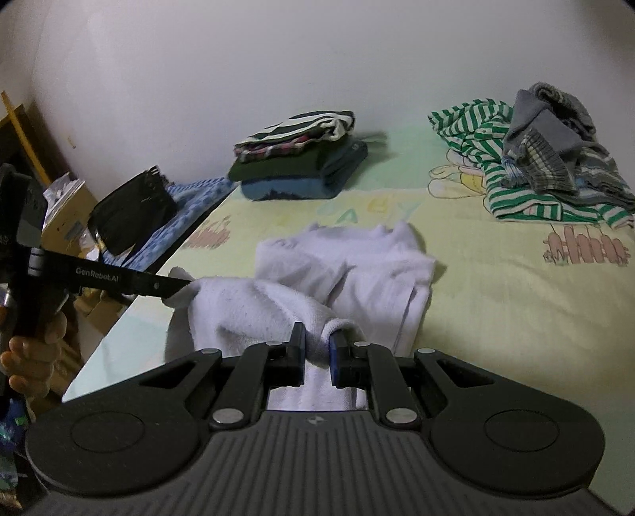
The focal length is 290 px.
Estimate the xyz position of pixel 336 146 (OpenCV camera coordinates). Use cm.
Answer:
(3.6, -19.9, 50.2)

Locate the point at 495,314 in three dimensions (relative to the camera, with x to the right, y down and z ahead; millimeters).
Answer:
(172, 55, 243)

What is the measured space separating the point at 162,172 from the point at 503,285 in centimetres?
122.6

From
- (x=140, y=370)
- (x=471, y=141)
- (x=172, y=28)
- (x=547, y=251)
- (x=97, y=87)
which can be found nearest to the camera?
(x=547, y=251)

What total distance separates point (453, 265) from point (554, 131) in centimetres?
25.0

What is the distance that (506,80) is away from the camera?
40.2cm

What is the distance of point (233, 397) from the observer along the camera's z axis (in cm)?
6.4

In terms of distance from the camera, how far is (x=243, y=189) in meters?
0.580

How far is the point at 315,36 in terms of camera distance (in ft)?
1.663

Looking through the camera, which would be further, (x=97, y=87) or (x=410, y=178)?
(x=97, y=87)

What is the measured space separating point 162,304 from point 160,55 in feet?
2.555

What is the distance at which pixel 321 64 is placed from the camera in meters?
0.554

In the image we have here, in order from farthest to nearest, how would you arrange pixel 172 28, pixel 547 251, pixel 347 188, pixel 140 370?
1. pixel 172 28
2. pixel 347 188
3. pixel 140 370
4. pixel 547 251

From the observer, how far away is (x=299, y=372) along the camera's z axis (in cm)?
8.8

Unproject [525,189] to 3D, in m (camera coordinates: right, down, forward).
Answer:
(0.272, -0.088, 0.308)

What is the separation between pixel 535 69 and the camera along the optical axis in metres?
0.351

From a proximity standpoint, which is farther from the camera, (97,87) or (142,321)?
(97,87)

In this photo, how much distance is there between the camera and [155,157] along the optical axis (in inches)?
40.64

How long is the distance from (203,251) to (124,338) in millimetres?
219

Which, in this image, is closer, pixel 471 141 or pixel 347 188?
pixel 471 141

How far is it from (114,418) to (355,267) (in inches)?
11.82

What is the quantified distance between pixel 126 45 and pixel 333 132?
896 millimetres

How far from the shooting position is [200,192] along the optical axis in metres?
0.816
